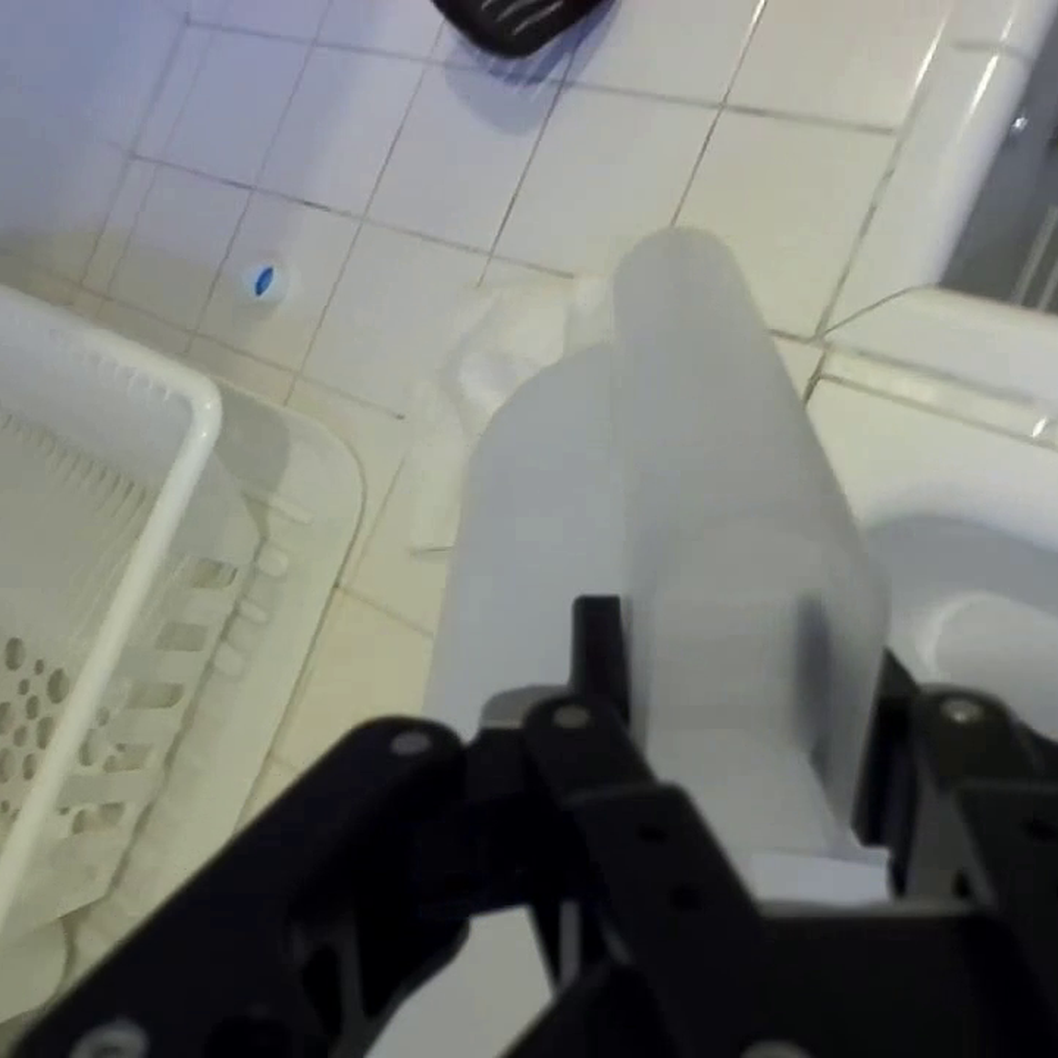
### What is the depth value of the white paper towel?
0.626 metres.

